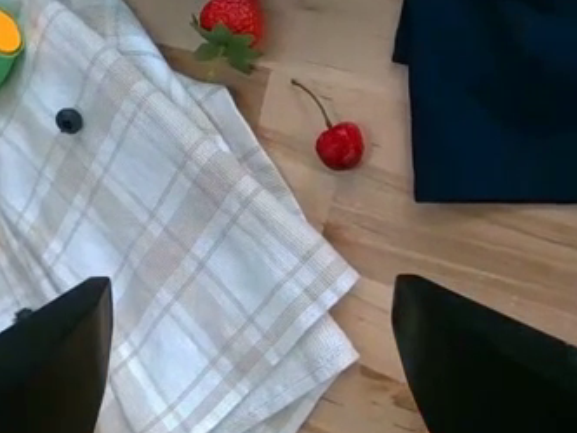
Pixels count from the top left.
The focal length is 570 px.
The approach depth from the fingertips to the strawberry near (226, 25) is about 18.9 centimeters.
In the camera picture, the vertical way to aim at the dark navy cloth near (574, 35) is up.
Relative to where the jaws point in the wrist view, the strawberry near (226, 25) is 4.0 centimeters up.
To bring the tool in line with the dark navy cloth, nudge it right.
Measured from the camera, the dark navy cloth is 22.2 centimeters away.
